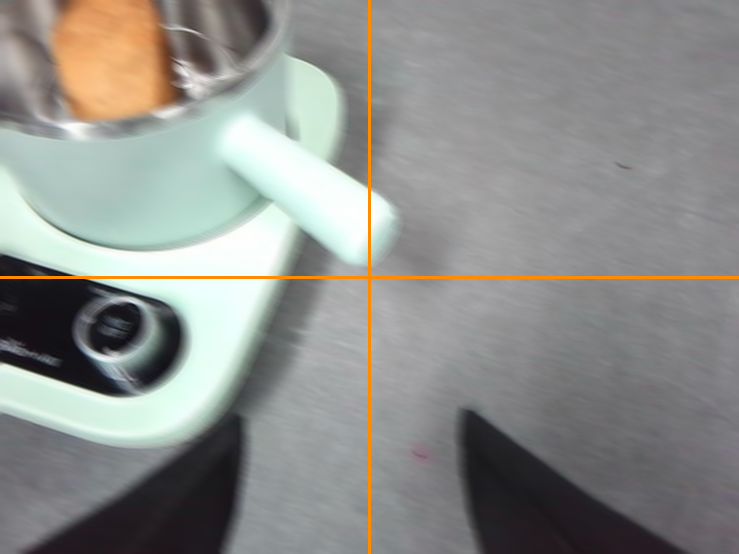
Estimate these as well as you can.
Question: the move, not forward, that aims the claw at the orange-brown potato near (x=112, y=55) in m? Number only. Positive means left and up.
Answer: (0.104, 0.081)

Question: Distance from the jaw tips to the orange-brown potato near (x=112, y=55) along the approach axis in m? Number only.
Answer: 0.162

